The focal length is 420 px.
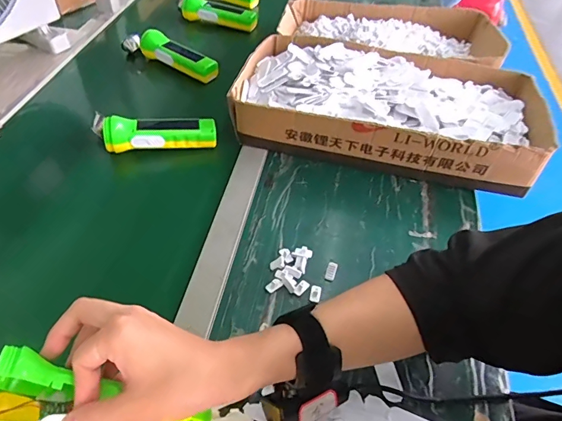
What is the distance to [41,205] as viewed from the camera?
0.915 meters

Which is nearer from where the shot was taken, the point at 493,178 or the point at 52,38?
the point at 493,178

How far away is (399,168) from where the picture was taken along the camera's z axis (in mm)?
615

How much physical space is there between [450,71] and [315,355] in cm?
60.4

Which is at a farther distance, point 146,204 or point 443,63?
point 443,63

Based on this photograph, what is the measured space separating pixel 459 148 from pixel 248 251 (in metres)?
0.303

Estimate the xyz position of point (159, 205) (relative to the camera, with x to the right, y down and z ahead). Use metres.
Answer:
(-0.181, -0.007, 0.615)

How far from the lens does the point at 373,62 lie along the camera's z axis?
70.3 centimetres

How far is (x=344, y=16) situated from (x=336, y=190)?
491 mm

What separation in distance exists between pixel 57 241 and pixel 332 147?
0.713m

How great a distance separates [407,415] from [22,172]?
872mm

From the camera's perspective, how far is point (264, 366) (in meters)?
0.286

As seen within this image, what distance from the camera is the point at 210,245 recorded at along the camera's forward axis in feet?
1.647

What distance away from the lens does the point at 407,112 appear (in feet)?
2.190

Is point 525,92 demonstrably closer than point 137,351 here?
No

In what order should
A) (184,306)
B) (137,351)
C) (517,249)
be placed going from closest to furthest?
1. (137,351)
2. (517,249)
3. (184,306)

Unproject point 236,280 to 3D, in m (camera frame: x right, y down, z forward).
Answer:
(-0.052, 0.081, 0.474)

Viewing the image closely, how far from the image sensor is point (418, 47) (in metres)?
0.841

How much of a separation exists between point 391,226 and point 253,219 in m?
0.180

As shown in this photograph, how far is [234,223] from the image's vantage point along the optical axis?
539mm

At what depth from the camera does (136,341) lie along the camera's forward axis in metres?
0.259

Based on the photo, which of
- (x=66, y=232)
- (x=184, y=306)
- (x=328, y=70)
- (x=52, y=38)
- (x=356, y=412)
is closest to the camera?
(x=356, y=412)

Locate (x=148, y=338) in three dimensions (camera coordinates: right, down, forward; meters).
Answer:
(-0.086, 0.084, 0.262)
